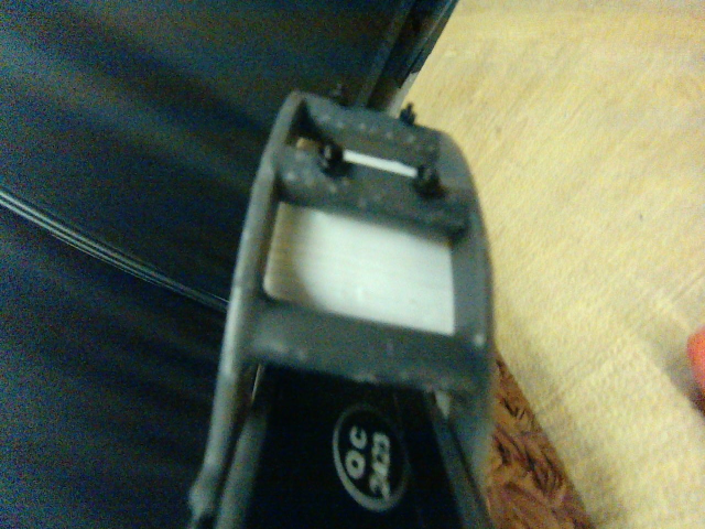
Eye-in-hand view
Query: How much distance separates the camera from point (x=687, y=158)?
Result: 15.2 cm
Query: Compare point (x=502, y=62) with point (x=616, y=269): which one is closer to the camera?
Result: point (x=616, y=269)
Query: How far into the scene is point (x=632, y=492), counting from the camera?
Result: 12.8 cm
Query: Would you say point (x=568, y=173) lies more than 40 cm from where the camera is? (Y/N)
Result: N
